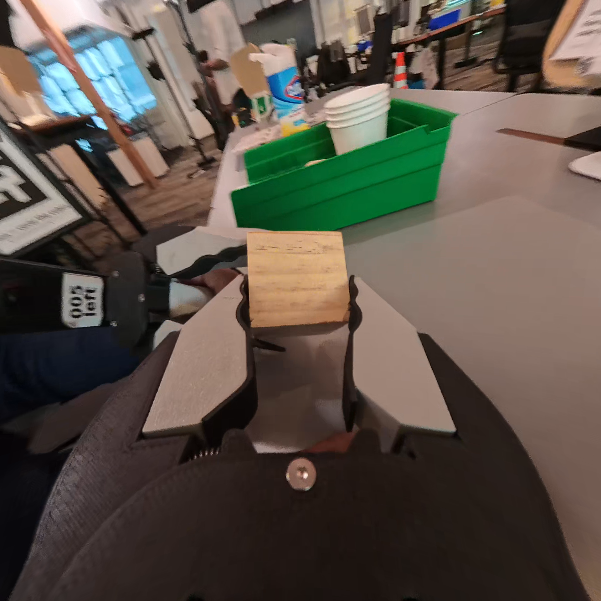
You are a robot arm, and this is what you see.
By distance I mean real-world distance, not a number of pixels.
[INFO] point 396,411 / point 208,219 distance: 3049mm
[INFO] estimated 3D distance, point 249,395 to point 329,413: 141mm
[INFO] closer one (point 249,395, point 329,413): point 249,395
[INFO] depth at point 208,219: 2777mm
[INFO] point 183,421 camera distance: 63mm
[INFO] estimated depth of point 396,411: 65mm
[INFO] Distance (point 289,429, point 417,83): 4847mm
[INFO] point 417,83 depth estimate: 3515mm
